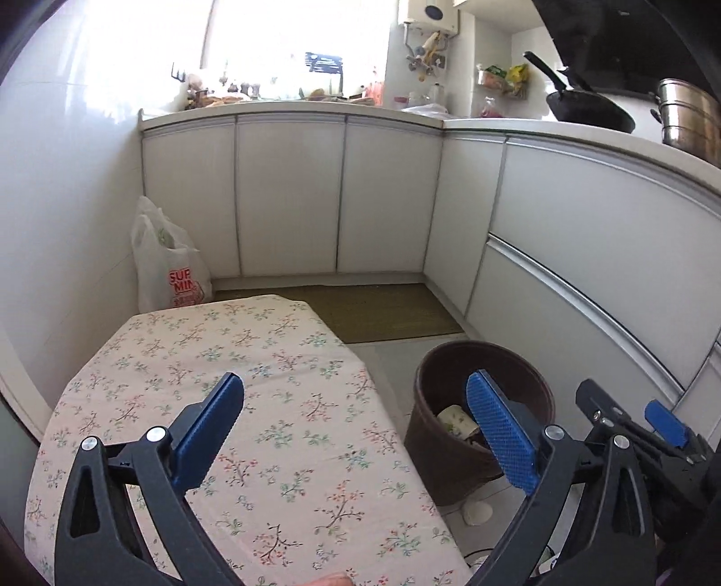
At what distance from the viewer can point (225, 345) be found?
19.37 inches

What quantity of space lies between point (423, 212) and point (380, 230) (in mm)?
210

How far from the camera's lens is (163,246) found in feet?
2.55

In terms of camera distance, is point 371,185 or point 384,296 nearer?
point 371,185

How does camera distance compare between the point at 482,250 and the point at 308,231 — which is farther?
the point at 308,231

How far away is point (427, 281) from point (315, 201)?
0.65 m

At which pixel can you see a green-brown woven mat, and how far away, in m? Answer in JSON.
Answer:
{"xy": [383, 311], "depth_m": 1.124}

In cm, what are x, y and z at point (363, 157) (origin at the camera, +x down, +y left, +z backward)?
(-54.0, -3.1, -97.1)

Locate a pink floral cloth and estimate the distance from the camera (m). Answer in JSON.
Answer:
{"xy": [253, 406], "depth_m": 0.381}

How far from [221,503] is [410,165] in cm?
117.3

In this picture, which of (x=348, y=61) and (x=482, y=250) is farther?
(x=348, y=61)

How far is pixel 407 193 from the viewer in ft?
3.54

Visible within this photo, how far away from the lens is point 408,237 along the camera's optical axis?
46.79 inches

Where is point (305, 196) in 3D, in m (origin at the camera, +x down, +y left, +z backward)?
(-0.390, 0.191, -1.004)

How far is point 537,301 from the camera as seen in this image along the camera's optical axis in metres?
0.61

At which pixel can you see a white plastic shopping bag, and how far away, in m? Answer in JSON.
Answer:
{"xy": [167, 266], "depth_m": 0.801}

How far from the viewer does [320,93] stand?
3.679 ft

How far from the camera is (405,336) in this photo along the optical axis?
3.252 ft

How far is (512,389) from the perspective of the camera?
1.558ft

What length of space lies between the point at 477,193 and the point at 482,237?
0.16 metres
